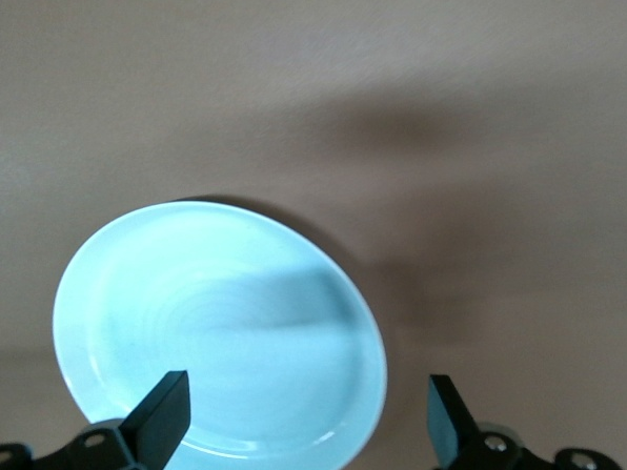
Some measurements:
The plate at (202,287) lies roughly 9.2 cm from the fingertips.
